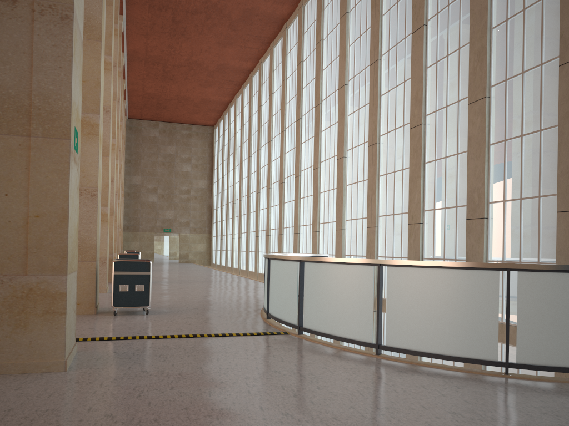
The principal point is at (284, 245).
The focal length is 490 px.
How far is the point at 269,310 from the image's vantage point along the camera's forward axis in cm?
1307

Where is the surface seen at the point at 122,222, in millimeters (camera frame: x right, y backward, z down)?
(-17387, -52782, -2417)

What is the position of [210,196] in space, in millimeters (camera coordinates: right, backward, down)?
(-9371, -62116, -6213)

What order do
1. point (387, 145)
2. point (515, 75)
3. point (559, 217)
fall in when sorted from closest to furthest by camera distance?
point (559, 217) < point (515, 75) < point (387, 145)

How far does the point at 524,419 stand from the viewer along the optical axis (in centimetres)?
571

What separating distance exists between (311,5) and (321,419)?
92.9ft

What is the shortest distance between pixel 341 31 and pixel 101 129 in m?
14.4

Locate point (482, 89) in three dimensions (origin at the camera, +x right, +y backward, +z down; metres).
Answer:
(5.77, -14.32, -4.55)

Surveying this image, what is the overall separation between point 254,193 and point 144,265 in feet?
91.8

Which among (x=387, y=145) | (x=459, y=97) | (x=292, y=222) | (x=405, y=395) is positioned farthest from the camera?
(x=292, y=222)

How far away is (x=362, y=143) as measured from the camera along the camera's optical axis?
72.3ft

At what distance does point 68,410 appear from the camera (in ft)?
18.7

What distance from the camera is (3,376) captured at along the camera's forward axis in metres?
7.05

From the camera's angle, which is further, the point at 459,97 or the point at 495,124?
the point at 459,97

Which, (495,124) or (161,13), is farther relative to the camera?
(161,13)

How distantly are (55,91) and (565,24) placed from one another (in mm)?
11296

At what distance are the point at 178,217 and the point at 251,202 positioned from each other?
69.7 ft

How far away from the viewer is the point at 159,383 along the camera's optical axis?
690cm

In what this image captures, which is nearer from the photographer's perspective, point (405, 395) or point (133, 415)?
point (133, 415)

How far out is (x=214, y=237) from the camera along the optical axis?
60.4 metres

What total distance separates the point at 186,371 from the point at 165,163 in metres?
55.8

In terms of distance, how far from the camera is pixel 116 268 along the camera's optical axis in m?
13.5

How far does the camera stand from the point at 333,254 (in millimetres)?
24840
